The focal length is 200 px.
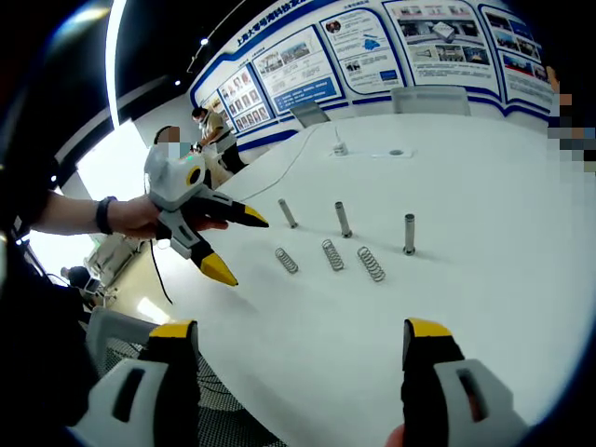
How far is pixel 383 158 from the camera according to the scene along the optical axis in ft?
1.48

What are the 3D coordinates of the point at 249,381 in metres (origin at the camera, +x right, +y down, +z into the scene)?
(-0.060, 0.171, 0.169)

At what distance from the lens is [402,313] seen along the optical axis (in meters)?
0.17

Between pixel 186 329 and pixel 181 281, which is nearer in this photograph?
pixel 186 329

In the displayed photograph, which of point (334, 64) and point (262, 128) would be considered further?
point (262, 128)

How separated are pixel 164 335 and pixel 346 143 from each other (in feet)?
2.32

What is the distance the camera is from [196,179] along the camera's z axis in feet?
0.72

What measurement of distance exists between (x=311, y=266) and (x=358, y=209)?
139 millimetres

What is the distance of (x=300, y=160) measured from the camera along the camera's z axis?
0.66 m

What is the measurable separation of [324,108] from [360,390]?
266.9cm

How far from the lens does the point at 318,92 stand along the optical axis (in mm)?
2018

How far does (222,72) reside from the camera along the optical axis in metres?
2.44

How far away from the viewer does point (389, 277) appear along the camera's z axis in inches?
8.43

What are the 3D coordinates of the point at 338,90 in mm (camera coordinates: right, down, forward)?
(432, -1658, 1864)

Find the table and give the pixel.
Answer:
[484, 186]

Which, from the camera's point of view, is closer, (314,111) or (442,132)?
(442,132)

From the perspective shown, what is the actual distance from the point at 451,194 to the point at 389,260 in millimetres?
187

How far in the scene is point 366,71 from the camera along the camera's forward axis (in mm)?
1490
